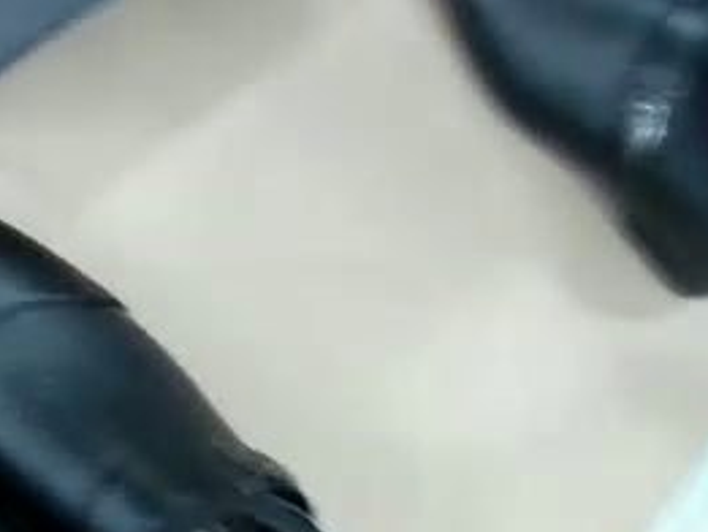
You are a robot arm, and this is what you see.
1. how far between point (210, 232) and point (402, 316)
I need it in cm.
The distance is about 9.6cm.
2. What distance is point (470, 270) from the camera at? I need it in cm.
47.0cm or so.
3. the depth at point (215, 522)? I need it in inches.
It's about 11.2in away.
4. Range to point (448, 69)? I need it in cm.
The depth is 49.5cm.
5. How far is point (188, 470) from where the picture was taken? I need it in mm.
Point (188, 470) sits about 302mm away.
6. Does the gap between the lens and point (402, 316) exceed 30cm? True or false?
True
